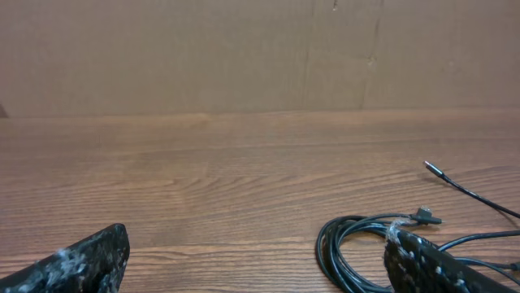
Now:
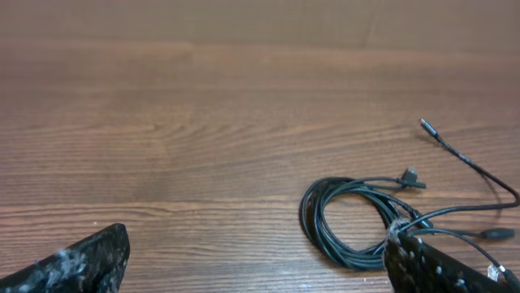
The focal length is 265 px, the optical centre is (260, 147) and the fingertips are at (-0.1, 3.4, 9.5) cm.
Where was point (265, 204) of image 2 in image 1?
[280, 245]
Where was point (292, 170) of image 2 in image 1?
[304, 213]
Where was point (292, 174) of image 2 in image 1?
[305, 217]
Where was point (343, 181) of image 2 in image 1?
[355, 219]
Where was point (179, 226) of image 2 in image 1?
[195, 268]
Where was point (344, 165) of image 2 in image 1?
[355, 207]
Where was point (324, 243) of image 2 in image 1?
[343, 278]
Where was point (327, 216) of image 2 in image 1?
[344, 255]
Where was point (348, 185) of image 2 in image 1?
[360, 222]
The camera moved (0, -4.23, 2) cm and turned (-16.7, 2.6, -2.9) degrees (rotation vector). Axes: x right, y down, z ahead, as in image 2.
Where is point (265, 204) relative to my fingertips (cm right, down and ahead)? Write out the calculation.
Match in image 1: (280, 245)
Lens distortion: small
Without the rotation = (280, 245) rotated by (16.7, -2.6, 2.9) degrees = (264, 164)
Shift in y = 164 − 204 = -40 px
Pixels from centre = 164 − 147 = 17 px
Depth = (focal length × move down − pixels from centre × move ahead) / shift = (265 × (-4.23) − 17 × 2) / (-40) = (-1120.95 − 34) / (-40) = -1154.95 / (-40) = 28.9 cm
Right of the camera = (x − centre x) × depth / focal length = (265 − 260) × 28.9 / 265 = 0.5 cm
Down from the camera = (y − centre y) × depth / focal length = (204 − 147) × 28.9 / 265 = 6.2 cm
Offset = (right, down, depth) − fingertips = (0.5, 6.2, 28.9) − (-0.1, 3.4, 9.5) = (0.6, 2.8, 19.4) cm
Between the fingers? no
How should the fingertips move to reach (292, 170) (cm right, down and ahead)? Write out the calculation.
Match in image 1: (304, 213)
Lens distortion: small
Without the rotation = (304, 213) rotated by (16.7, -2.6, 2.9) degrees = (289, 136)
Shift in y = 136 − 170 = -34 px
Pixels from centre = 136 − 147 = -11 px
Depth = (focal length × move down − pixels from centre × move ahead) / shift = (265 × (-4.23) − (-11) × 2) / (-34) = (-1120.95 − (-22)) / (-34) = -1098.95 / (-34) = 32.3 cm
Right of the camera = (x − centre x) × depth / focal length = (292 − 260) × 32.3 / 265 = 3.9 cm
Down from the camera = (y − centre y) × depth / focal length = (170 − 147) × 32.3 / 265 = 2.8 cm
Offset = (right, down, depth) − fingertips = (3.9, 2.8, 32.3) − (-0.1, 3.4, 9.5) = (4.0, -0.6, 22.8) cm
Between the fingers? no
